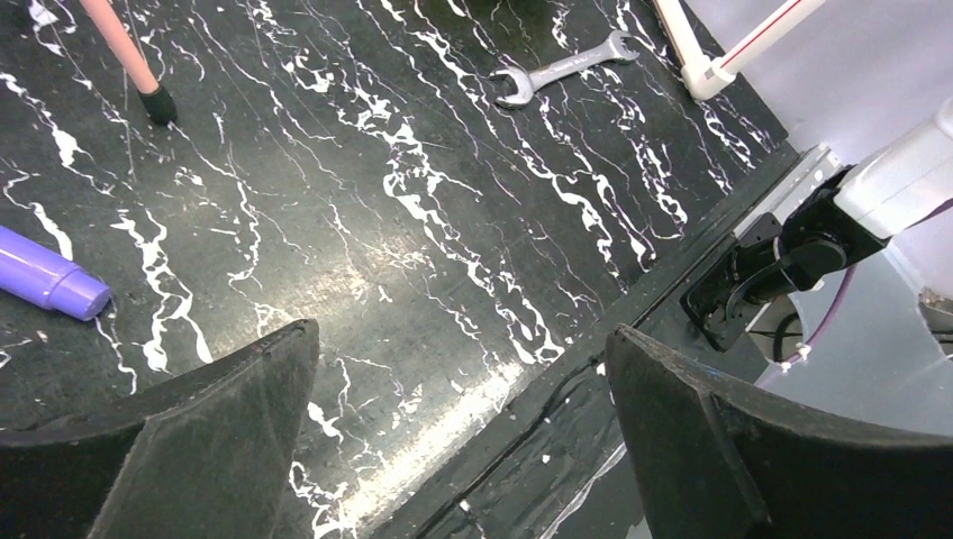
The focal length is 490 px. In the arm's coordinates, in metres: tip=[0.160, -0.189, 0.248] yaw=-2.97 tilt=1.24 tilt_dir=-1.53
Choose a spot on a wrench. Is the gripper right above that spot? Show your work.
Wrench: at (531, 81)
Going straight down, the gripper lands at: (350, 397)
Gap right in the picture ≈ 0.157 m
Gap up in the picture ≈ 0.323 m
Picture right, in the arm's axes = (cos(yaw), sin(yaw)) = (cos(-2.97), sin(-2.97)) = (-0.985, -0.171)
Picture up, in the arm's axes = (-sin(yaw), cos(yaw)) = (0.171, -0.985)
Move = gap right * picture right + gap up * picture up = 0.157 * (-0.985, -0.171) + 0.323 * (0.171, -0.985) = (-0.099, -0.345) m
New position = tip + move = (0.160, -0.189) + (-0.099, -0.345) = (0.061, -0.534) m
Length of the move = sqrt((-0.099)^2 + (-0.345)^2) = 0.359 m
Lined up (within 0.02 m)? 0.359 >= 0.02, so no
